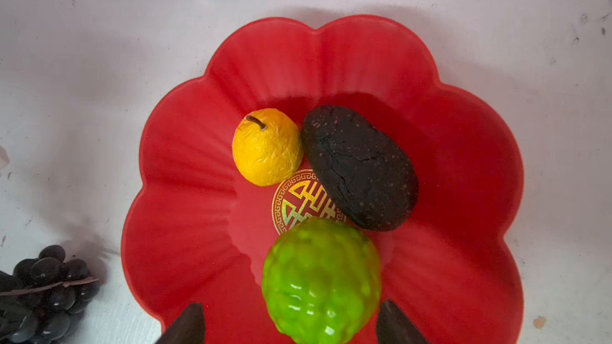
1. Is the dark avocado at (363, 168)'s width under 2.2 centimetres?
no
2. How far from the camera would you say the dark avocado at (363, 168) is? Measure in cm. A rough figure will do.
Roughly 16 centimetres.
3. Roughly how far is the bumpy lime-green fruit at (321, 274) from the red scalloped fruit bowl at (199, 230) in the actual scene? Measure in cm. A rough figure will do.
That's roughly 12 centimetres.
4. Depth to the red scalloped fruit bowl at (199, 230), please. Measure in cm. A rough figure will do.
It's roughly 23 centimetres from the lens.
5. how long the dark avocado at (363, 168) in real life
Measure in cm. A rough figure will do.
Estimated 9 centimetres.
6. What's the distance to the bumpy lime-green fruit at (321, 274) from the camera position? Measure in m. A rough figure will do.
Approximately 0.15 metres.
